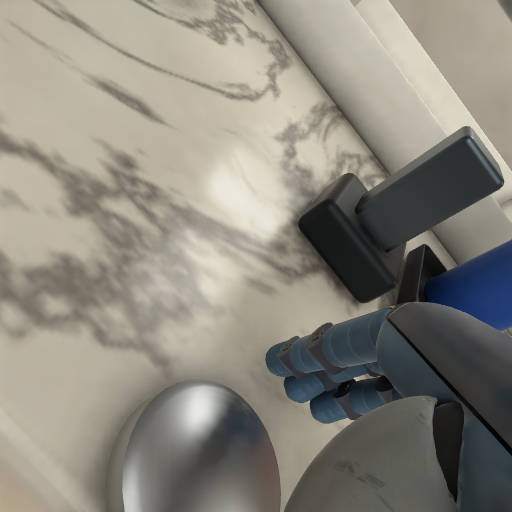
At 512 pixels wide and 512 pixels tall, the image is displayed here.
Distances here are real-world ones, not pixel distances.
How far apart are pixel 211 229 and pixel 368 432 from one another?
6.74 inches

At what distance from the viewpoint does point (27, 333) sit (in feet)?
0.460

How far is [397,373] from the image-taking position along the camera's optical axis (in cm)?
9.5

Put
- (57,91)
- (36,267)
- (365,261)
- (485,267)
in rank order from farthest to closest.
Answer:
(485,267) > (365,261) > (57,91) > (36,267)

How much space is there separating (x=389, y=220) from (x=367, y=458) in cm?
23.6

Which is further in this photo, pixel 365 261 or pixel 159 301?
pixel 365 261

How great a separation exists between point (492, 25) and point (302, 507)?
2.893m

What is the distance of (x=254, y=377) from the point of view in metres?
0.202

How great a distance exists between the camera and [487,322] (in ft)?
1.192

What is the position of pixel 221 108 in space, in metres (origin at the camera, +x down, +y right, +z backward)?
(-0.108, -0.025, -0.312)

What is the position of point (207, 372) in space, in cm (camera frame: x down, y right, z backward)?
(5.0, -2.1, -18.4)

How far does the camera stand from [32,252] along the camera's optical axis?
0.510ft

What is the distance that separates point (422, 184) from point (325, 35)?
305mm

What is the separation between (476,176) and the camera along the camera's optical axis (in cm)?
25.7

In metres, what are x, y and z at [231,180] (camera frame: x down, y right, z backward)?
(-0.049, -0.016, -0.274)

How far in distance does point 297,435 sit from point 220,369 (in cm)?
5.2

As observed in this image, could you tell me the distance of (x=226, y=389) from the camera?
6.70 inches

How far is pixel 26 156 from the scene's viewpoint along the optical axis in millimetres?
174

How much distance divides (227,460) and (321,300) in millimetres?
143

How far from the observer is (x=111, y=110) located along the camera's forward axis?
22.5 centimetres

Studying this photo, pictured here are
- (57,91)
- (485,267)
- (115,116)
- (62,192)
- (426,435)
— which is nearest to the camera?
(426,435)

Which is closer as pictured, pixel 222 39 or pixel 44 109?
pixel 44 109

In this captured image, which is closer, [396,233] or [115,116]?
[115,116]
